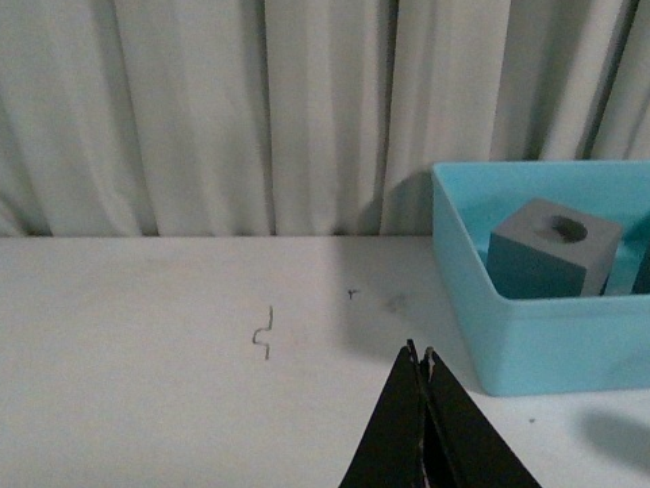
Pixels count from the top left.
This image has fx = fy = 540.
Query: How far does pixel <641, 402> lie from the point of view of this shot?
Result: Pixel <641, 402> sits about 415 mm away.
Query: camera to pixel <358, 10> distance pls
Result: Approximately 482 mm.
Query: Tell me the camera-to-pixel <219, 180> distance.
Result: Close to 589 mm.
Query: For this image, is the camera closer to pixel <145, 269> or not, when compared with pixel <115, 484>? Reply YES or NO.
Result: NO
